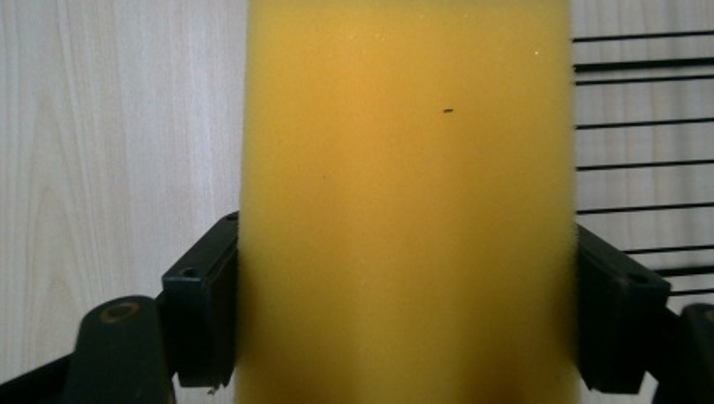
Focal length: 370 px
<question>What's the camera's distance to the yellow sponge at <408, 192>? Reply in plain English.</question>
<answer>Around 62 mm.</answer>
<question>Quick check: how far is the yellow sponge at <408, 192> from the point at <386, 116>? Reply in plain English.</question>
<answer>Roughly 13 mm in a straight line.</answer>
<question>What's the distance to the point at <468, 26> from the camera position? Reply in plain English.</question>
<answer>Maybe 64 mm.</answer>
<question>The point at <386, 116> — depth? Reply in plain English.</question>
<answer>The depth is 62 mm.</answer>
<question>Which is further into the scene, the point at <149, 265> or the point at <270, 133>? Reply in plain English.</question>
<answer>The point at <149, 265>, I'd say.</answer>
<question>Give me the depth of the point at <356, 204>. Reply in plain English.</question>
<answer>It's about 62 mm away.</answer>
